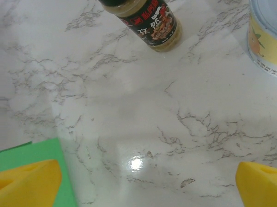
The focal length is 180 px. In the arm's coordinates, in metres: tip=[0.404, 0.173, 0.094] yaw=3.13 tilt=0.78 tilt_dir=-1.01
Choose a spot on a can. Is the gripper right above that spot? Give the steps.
Can: pixel (274, 30)
Going straight down, the gripper lands at: (190, 156)
Gap right in the image ≈ 0.063 m
Gap up in the image ≈ 0.071 m
Image right, in the arm's axes = (cos(yaw), sin(yaw)) = (cos(3.13), sin(3.13)) = (-1.000, 0.012)
Image up, in the arm's axes = (-sin(yaw), cos(yaw)) = (-0.012, -1.000)
Move = gap right × image right + gap up × image up = 0.063 × (-1.000, 0.012) + 0.071 × (-0.012, -1.000) = (-0.064, -0.070) m
Target = tip + move = (0.404, 0.173) + (-0.064, -0.070) = (0.340, 0.103) m
Length of the move = √((-0.064)² + (-0.070)²) = 0.095 m
Lined up (within 0.02 m)? 0.095 ≥ 0.02, so no
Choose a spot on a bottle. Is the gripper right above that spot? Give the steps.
Bottle: pixel (148, 21)
Going straight down, the gripper lands at: (190, 156)
Gap right in the image ≈ -0.013 m
Gap up in the image ≈ 0.105 m
Image right, in the arm's axes = (cos(yaw), sin(yaw)) = (cos(3.13), sin(3.13)) = (-1.000, 0.012)
Image up, in the arm's axes = (-sin(yaw), cos(yaw)) = (-0.012, -1.000)
Move = gap right × image right + gap up × image up = -0.013 × (-1.000, 0.012) + 0.105 × (-0.012, -1.000) = (0.012, -0.105) m
Target = tip + move = (0.404, 0.173) + (0.012, -0.105) = (0.416, 0.068) m
Length of the move = √(0.012² + (-0.105)²) = 0.106 m
Lined up (within 0.02 m)? 0.106 ≥ 0.02, so no
